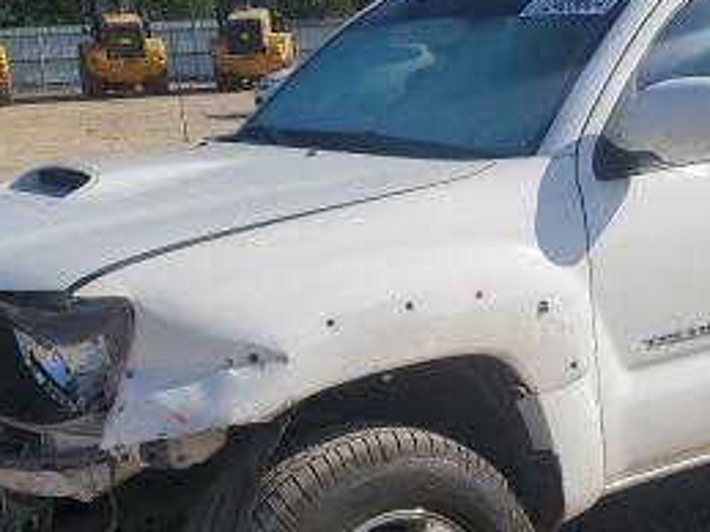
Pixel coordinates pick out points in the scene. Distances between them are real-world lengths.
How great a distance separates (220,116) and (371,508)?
2543 cm

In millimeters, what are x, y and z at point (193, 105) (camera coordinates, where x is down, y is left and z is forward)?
(-3431, 3442, 32950)

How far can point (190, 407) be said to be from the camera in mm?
3016

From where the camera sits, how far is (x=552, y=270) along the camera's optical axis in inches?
140

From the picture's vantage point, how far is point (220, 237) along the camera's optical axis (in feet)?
10.8

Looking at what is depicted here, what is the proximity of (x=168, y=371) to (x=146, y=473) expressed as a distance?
43 centimetres

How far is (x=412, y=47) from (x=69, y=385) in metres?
1.85

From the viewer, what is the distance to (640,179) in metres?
3.73

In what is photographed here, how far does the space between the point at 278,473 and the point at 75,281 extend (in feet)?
1.90

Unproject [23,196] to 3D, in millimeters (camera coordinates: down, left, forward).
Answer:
(-176, 860, 4019)

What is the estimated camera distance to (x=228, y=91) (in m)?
37.0

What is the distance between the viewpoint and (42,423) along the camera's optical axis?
3.23m

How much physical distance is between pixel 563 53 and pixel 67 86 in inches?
1678

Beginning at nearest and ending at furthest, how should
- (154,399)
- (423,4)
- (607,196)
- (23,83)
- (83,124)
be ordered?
(154,399), (607,196), (423,4), (83,124), (23,83)

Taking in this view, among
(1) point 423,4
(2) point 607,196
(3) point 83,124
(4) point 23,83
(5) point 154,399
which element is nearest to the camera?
(5) point 154,399

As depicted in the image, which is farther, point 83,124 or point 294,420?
point 83,124

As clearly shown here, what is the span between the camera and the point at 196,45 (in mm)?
45370

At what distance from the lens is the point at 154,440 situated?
301 centimetres

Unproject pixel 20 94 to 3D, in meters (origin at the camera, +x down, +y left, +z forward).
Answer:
(-4.70, 9.21, 43.07)

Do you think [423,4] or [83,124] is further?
[83,124]

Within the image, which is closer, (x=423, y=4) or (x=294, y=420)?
(x=294, y=420)

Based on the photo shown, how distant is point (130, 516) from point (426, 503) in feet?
2.21

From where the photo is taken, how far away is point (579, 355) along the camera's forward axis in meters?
3.58
